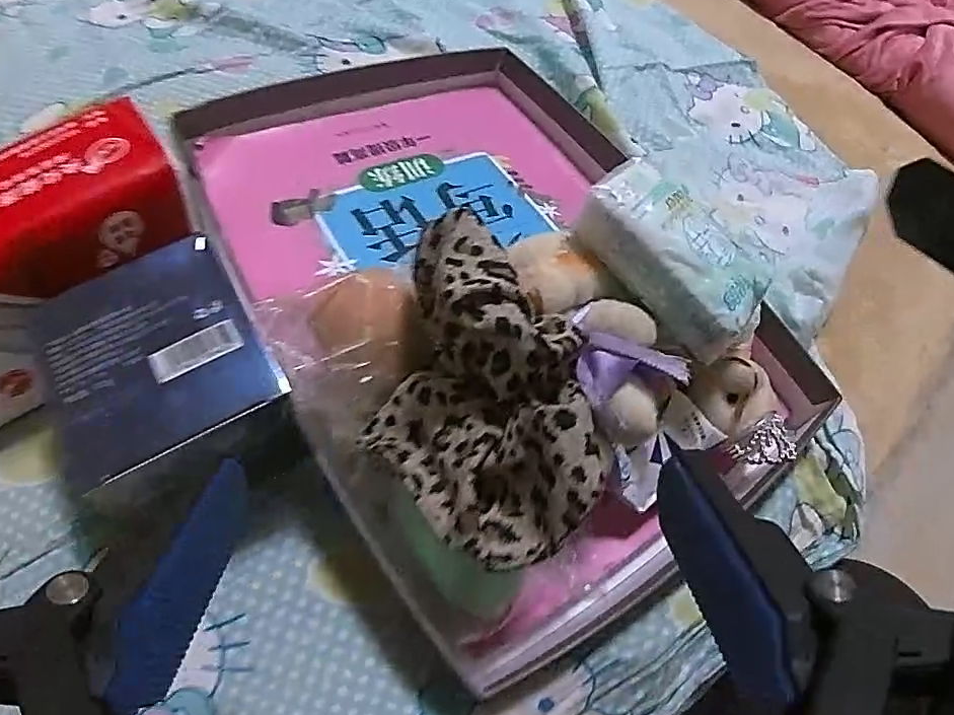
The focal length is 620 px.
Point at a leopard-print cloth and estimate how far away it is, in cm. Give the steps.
Location: (488, 435)
Edges: (393, 473), (567, 322)
Span in the image = sqrt((567 - 393)^2 + (473 - 322)^2) = 230 px
True span: about 7.0 cm
Distance = focal length * true span / span in the image = 620 * 7.0 / 230 = 18.9 cm
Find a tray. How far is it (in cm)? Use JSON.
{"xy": [307, 174], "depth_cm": 32.6}
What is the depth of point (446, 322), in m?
0.181
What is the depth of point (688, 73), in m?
0.481
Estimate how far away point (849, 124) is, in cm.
51.9
